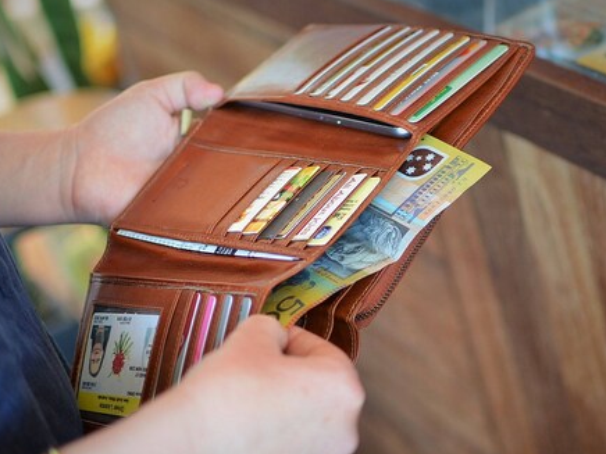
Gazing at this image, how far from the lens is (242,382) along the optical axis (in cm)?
58

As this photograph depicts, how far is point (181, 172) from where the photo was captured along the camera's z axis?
0.89m

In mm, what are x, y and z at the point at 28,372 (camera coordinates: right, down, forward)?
(-177, 94, 686)

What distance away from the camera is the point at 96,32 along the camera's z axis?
9.02ft

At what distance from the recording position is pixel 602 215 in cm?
102

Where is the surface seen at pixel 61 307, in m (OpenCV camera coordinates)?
(-0.49, 0.16, 2.17)

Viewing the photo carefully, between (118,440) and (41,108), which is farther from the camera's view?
(41,108)

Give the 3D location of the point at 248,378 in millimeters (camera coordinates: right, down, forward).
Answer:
(-30, 83, 583)

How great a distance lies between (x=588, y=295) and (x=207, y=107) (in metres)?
0.44

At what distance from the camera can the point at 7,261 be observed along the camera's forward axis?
73 centimetres

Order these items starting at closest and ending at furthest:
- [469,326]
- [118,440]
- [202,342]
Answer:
[118,440], [202,342], [469,326]

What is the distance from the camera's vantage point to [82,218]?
920 mm

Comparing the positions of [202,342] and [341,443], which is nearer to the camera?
[341,443]

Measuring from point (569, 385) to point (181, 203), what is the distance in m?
0.57

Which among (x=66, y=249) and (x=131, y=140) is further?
(x=66, y=249)

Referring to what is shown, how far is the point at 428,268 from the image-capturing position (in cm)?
138

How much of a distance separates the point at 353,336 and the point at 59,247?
5.51ft

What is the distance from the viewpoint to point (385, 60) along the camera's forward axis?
867 millimetres

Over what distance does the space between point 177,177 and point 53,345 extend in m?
0.18

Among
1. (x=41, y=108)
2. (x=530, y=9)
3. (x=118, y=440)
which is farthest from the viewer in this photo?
(x=41, y=108)

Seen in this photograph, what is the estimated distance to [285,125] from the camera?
0.89 metres

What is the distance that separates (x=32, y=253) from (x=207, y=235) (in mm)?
1772

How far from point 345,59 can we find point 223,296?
250mm
